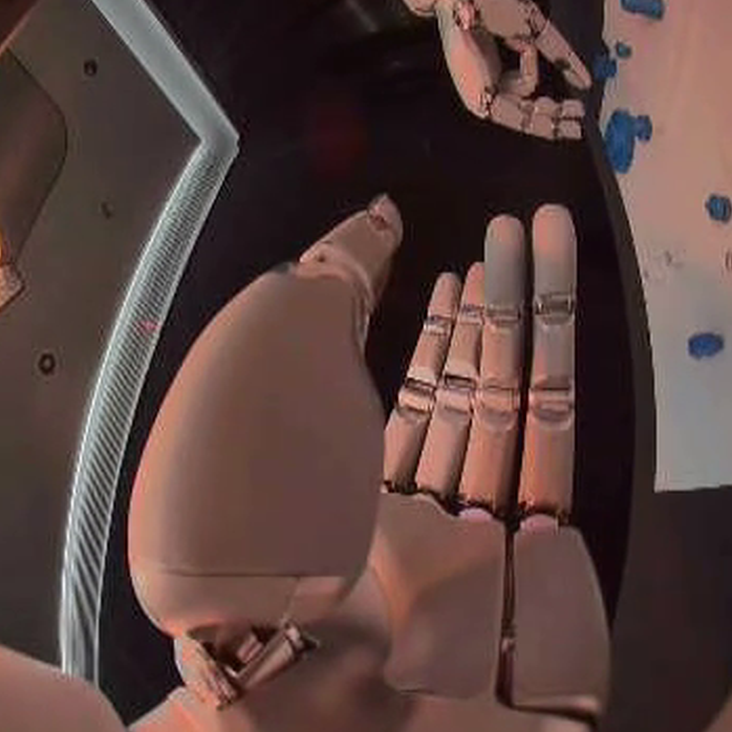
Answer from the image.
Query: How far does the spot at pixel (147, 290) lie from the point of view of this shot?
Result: ~100.1 centimetres.
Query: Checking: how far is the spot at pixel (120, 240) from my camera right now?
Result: ~89.1 centimetres.
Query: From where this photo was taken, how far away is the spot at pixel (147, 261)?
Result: ~99.0 centimetres.
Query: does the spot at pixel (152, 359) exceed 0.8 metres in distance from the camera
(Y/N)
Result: Y.
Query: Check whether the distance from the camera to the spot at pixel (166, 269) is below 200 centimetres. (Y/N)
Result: Y.
